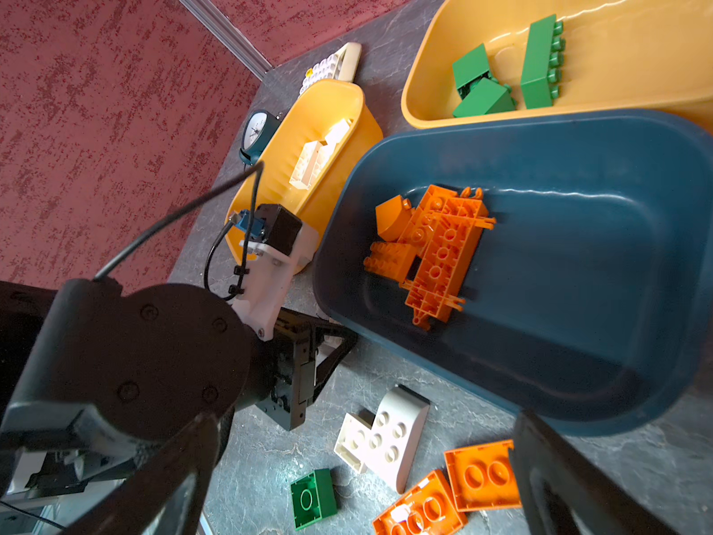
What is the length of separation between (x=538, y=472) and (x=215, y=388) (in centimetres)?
11.8

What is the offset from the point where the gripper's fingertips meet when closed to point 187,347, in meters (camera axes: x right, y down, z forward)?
(-0.072, -0.018, 0.030)

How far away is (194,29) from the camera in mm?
683

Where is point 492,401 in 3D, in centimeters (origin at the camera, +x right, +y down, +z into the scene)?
(6.9, 6.3, 15.3)

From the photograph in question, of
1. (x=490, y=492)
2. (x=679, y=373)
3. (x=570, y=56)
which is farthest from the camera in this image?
(x=570, y=56)

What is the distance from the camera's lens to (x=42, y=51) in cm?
52.8

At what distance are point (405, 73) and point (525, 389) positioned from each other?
1.261 ft

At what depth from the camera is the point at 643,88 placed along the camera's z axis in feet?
0.702

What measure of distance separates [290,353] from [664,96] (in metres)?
0.254

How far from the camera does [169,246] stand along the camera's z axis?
28.46 inches

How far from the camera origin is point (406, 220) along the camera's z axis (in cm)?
28.6

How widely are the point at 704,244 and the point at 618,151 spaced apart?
7.3 cm

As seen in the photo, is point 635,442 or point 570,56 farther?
point 570,56

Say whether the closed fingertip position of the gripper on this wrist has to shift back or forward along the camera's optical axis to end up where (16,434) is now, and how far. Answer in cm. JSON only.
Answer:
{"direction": "forward", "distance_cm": 1.9}

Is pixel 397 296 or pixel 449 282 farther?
pixel 397 296

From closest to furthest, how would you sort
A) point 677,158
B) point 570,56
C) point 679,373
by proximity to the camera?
1. point 679,373
2. point 677,158
3. point 570,56

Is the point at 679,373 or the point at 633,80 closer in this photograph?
the point at 679,373

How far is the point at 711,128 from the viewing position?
160 mm

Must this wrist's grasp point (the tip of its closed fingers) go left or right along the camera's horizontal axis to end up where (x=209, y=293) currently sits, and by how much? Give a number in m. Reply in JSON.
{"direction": "left", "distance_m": 0.070}

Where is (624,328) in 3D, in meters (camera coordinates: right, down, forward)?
(0.161, 0.034, 0.179)

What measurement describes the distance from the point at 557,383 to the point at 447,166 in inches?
6.99

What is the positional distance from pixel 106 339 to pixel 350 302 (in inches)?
8.02

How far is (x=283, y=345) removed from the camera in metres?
0.215

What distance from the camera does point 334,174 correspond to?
339mm

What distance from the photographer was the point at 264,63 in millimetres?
781

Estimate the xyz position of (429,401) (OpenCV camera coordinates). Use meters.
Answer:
(0.059, 0.099, 0.240)

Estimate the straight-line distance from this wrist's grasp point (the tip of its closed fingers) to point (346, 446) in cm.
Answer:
19.2
